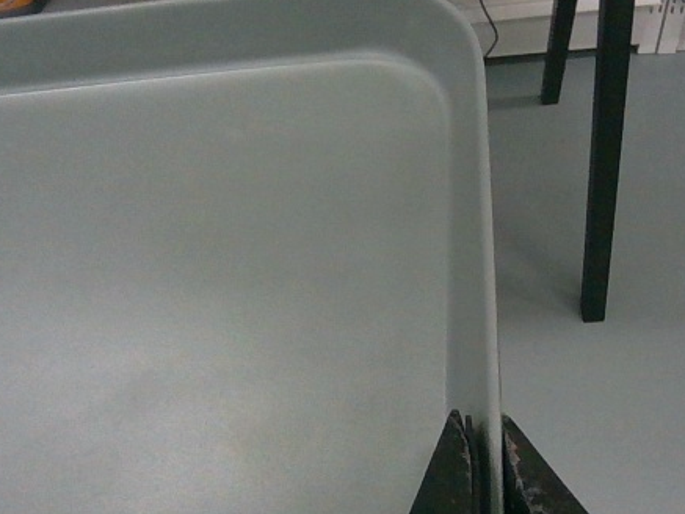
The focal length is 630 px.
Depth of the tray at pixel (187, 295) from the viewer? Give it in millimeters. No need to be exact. 126 mm
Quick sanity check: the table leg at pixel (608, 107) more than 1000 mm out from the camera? no
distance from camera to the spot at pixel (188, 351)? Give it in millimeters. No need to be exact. 119 mm
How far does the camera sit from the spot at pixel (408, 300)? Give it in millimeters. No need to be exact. 118 mm
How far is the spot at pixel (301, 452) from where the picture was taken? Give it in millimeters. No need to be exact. 105 mm
